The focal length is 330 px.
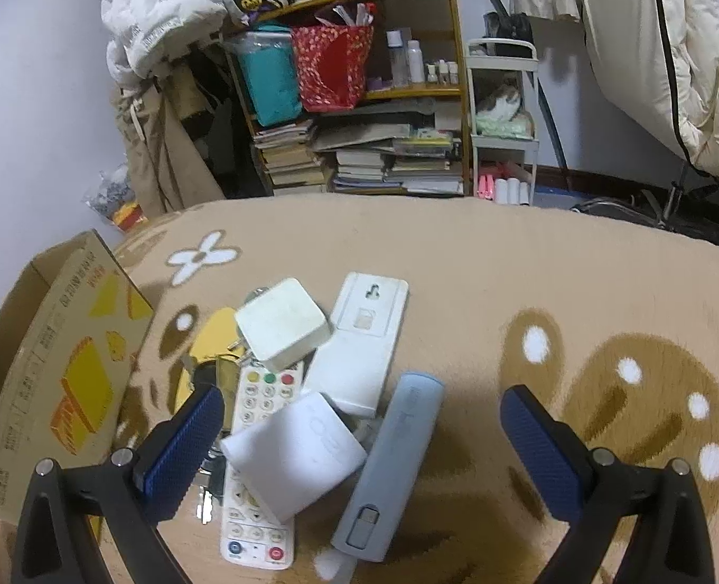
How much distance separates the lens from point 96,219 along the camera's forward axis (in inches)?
35.96

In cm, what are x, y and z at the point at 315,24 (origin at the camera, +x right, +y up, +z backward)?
(-11.9, 70.8, -63.8)

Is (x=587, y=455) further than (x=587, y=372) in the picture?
No

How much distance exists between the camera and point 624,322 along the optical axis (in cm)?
18.7

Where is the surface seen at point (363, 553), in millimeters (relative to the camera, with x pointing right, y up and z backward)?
(2, -123, -116)

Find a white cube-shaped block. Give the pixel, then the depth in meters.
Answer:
(295, 457), 0.143 meters

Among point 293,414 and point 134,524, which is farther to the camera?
point 293,414

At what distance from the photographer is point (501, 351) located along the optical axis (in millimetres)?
200

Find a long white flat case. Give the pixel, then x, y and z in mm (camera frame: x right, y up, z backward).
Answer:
(364, 344), at (3, -34, -210)

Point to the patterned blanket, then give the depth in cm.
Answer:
(469, 270), 25.7 cm

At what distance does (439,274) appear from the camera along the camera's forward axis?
0.855 feet

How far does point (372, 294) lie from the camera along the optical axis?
23.9cm

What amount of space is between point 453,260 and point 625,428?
0.193 meters

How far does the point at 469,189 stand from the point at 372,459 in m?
0.939

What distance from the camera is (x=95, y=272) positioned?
20.4 centimetres

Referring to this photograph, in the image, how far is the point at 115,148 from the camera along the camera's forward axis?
915 mm

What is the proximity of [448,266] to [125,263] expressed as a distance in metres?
0.458

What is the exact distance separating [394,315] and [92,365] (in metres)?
0.242

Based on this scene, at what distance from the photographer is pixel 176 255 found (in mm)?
358

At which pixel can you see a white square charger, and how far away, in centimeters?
[282, 323], 19.7 centimeters

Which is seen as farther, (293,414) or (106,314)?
(106,314)

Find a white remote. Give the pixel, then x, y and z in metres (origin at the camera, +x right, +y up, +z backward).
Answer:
(256,533), at (-0.056, -0.130, -0.134)
